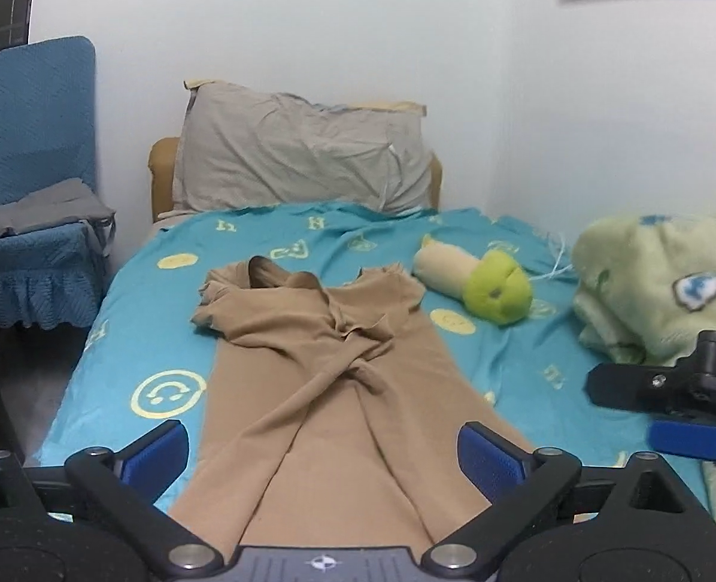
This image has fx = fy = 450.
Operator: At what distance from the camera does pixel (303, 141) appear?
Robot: 109.5 centimetres
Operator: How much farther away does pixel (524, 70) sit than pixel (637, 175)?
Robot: 35.7 centimetres
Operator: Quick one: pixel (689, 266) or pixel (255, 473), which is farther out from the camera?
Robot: pixel (689, 266)
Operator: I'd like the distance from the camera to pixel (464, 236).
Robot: 106.8 centimetres
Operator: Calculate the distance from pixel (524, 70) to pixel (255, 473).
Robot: 146.8 centimetres
